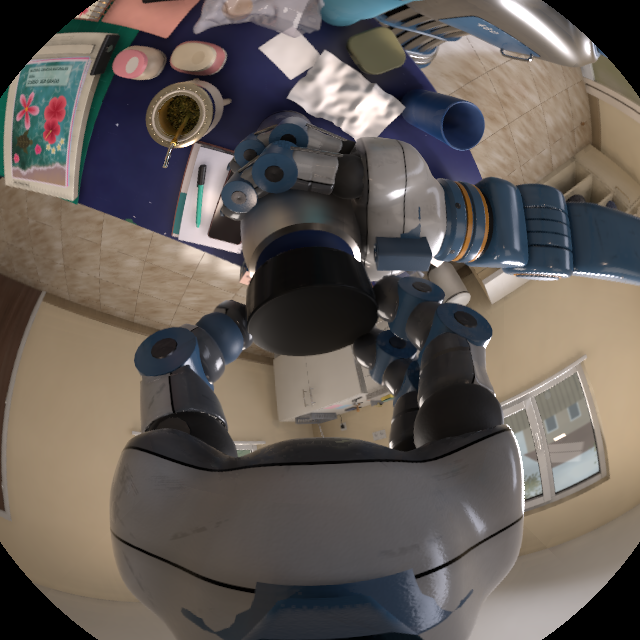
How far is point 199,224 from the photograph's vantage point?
1.251 ft

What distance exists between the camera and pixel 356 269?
92 millimetres

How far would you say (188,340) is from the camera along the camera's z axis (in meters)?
0.076

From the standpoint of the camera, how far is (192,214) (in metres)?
0.366

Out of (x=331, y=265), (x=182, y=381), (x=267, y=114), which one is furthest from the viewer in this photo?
(x=267, y=114)

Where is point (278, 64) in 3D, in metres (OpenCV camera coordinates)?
(-0.059, -0.362, 0.185)

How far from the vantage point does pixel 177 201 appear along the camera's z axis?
13.55 inches

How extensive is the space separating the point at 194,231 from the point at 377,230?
41.5 centimetres

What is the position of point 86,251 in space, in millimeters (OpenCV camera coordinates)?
(-1622, -476, 1000)

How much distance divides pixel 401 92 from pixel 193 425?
1.523 feet

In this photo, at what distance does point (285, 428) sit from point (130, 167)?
2.627m

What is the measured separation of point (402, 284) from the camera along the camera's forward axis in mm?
92

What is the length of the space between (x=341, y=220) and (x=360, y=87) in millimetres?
318

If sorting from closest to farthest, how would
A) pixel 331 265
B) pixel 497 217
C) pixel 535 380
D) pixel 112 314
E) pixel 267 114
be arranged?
pixel 331 265, pixel 497 217, pixel 267 114, pixel 535 380, pixel 112 314

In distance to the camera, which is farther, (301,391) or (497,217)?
(301,391)

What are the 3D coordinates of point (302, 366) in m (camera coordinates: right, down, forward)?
(-0.169, 0.450, 2.237)

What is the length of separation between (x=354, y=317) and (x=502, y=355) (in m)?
1.930

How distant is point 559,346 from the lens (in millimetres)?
1062

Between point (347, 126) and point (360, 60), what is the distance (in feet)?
0.395

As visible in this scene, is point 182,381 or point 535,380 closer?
point 182,381

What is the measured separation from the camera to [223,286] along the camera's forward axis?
162.6 cm

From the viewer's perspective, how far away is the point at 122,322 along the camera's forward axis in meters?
1.655

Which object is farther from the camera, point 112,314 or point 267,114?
point 112,314
